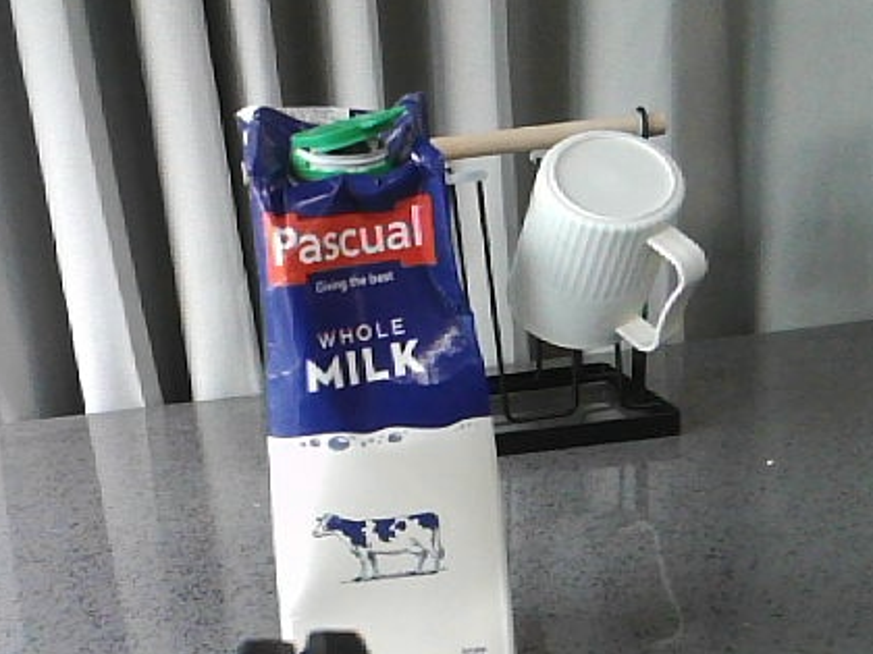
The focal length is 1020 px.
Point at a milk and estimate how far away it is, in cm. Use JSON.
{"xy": [381, 407], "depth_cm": 29.4}
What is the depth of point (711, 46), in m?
0.741
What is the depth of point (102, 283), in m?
0.738
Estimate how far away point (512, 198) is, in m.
0.621
